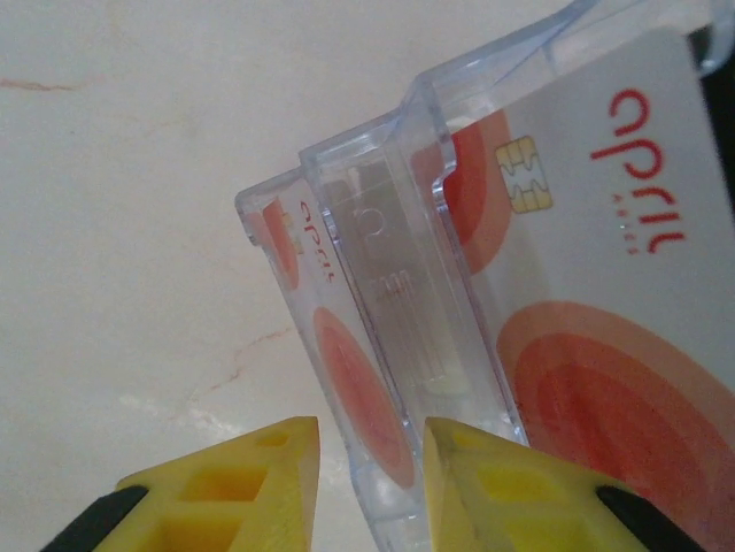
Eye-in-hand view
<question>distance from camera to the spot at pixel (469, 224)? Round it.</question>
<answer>Its depth is about 8 cm.</answer>
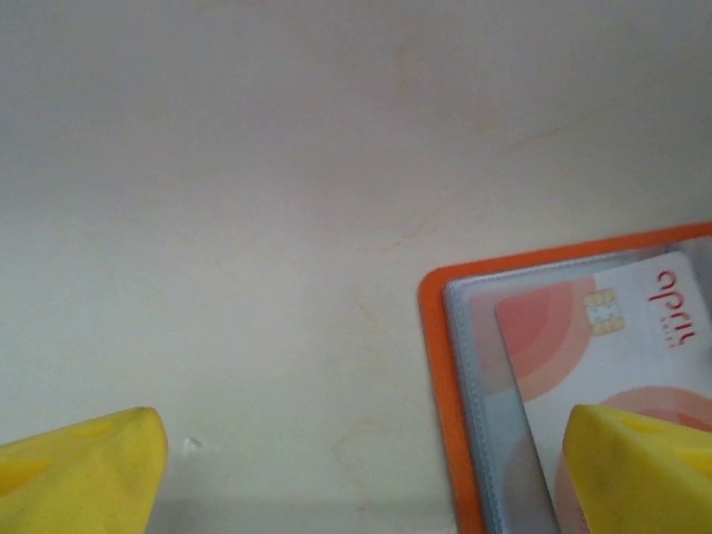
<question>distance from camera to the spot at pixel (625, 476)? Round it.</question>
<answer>Its depth is about 7 cm.</answer>
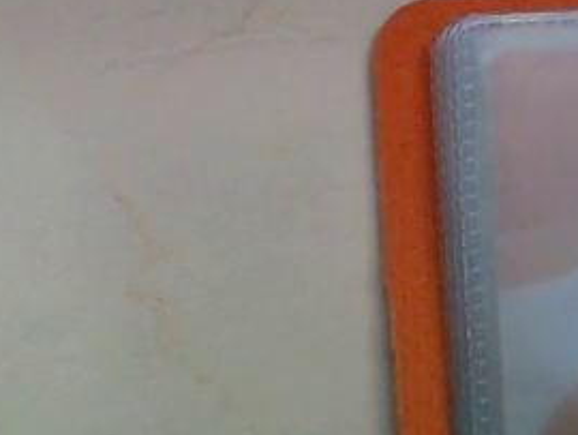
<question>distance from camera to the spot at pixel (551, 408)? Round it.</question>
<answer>Its depth is about 11 cm.</answer>
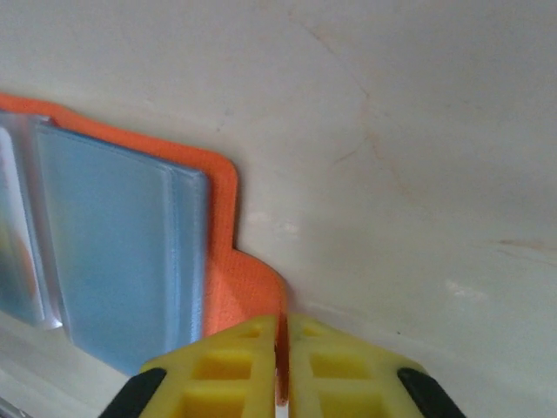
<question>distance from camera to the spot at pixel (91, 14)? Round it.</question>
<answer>Its depth is about 10 cm.</answer>
